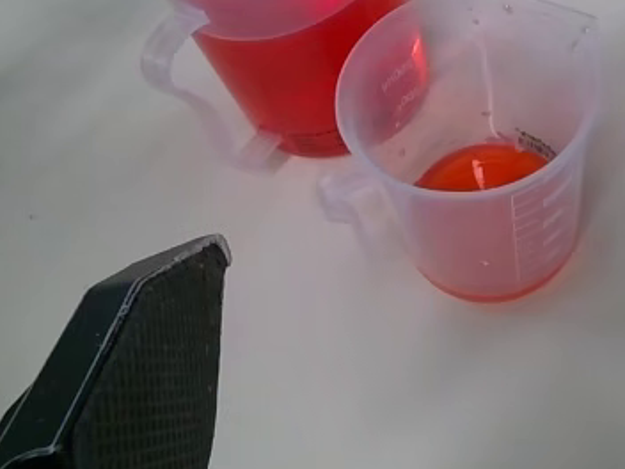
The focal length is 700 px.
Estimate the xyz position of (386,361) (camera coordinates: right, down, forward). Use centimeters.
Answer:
(2.7, 4.5, 24.9)

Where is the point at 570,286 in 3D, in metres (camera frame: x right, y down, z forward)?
(0.093, 0.019, 0.243)

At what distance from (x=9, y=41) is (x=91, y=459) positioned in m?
0.396

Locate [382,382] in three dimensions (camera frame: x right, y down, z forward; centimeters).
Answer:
(2.5, 5.2, 24.6)

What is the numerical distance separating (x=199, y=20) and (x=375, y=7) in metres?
0.062

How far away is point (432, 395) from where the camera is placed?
23.9 cm

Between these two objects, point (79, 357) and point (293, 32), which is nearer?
point (79, 357)

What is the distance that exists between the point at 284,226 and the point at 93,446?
225 millimetres

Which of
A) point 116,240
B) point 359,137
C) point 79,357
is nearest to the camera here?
point 79,357

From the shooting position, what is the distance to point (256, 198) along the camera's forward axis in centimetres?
30.2

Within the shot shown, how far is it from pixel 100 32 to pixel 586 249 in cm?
28.7

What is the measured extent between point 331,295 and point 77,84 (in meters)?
0.198

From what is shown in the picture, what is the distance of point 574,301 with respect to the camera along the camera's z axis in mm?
241

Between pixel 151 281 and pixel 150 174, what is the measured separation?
256mm

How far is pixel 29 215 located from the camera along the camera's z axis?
33.8 centimetres

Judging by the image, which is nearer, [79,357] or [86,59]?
[79,357]

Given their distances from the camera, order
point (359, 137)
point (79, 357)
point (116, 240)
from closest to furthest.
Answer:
point (79, 357) < point (359, 137) < point (116, 240)

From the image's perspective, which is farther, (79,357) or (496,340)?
(496,340)

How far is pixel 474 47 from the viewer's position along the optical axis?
237 millimetres

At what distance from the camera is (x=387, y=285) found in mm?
263

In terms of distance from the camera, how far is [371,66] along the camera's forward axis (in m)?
0.232

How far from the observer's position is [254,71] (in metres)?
0.255

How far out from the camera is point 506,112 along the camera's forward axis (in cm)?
24.6
